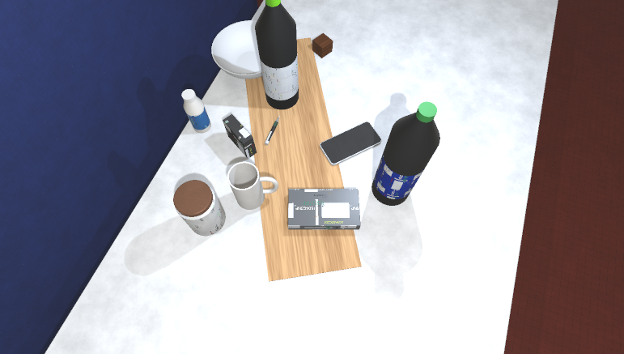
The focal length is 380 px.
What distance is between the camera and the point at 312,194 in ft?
2.816

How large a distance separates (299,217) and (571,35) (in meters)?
1.958

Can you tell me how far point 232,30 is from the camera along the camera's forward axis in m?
1.056

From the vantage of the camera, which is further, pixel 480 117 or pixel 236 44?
pixel 236 44

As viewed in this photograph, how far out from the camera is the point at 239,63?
105.9 centimetres

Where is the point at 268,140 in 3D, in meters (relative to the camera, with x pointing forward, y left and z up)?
(0.943, 0.110, 0.091)

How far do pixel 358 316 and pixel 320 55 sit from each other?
694 millimetres

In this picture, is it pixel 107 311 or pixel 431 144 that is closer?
pixel 431 144

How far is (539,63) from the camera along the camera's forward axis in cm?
107.2

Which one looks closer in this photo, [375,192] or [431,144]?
[431,144]

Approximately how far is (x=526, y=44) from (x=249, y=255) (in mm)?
969

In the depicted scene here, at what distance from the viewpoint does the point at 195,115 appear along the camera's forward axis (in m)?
0.896

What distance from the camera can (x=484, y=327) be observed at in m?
0.767

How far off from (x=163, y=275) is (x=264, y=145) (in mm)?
380

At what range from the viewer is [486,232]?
2.805 feet

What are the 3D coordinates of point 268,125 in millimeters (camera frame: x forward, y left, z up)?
(974, 113, 133)

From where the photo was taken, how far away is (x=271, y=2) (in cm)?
73.3

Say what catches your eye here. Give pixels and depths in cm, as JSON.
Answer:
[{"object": "bottle", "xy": [196, 112], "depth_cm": 88.7}, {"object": "mug", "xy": [246, 179], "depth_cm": 86.9}, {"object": "phone", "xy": [350, 143], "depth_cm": 94.2}]
